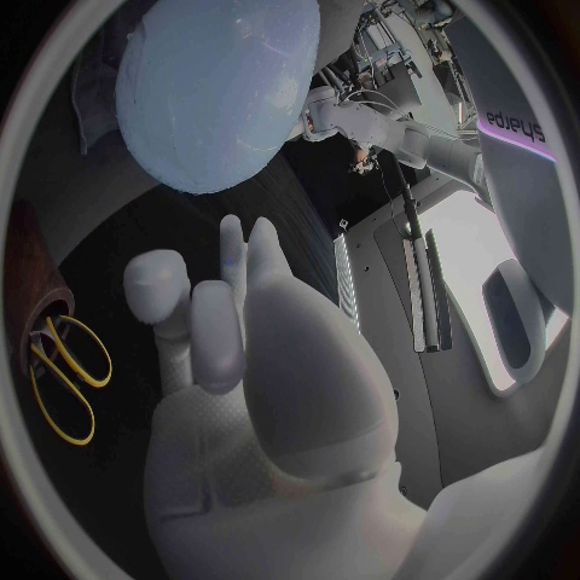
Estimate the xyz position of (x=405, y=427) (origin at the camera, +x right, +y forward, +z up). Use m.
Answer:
(0.940, 0.890, -0.866)

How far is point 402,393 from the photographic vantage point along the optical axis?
1.046 m

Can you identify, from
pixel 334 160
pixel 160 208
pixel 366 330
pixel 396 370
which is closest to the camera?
pixel 160 208

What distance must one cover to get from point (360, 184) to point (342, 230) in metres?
0.826

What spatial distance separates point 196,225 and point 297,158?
242.2 centimetres

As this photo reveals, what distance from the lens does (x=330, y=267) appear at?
232.5cm

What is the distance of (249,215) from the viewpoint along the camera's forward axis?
1.117m

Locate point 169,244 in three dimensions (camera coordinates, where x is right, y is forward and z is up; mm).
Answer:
(-488, 573, 152)

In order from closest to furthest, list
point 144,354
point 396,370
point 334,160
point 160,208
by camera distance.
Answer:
point 144,354, point 160,208, point 396,370, point 334,160

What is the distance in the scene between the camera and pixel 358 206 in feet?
8.791

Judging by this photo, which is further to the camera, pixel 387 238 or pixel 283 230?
pixel 387 238

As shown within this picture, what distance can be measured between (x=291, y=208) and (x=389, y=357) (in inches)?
65.30

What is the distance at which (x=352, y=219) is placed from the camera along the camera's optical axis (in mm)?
2881

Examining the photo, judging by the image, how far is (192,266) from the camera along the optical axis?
2.125 ft

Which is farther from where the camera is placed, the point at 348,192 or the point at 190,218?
the point at 348,192

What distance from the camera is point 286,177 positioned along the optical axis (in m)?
2.145

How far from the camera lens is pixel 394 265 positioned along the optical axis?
1.746 m

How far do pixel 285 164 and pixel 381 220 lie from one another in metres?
1.729

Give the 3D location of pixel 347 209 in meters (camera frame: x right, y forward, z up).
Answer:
(1.166, 2.793, 1.206)

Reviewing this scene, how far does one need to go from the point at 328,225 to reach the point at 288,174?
47.30 inches

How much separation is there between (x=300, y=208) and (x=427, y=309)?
6.305 feet

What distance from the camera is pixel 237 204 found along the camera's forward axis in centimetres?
103.7

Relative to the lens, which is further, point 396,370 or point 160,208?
point 396,370
